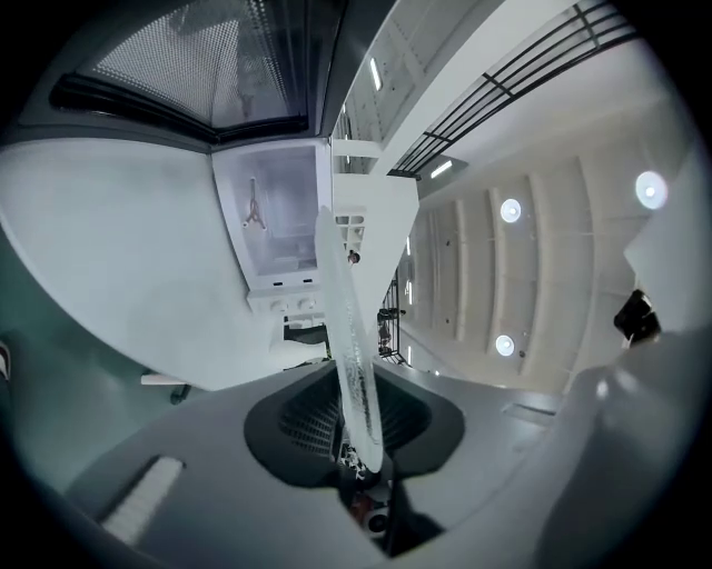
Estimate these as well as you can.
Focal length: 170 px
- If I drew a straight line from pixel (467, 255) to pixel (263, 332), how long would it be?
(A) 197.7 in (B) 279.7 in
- A
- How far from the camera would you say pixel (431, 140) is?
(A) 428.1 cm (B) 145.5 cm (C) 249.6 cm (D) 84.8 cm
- C
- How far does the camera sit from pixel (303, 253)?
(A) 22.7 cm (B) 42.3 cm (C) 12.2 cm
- B
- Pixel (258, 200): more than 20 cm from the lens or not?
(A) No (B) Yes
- B
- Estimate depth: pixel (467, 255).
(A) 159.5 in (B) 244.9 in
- A
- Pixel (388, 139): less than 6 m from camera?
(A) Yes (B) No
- A
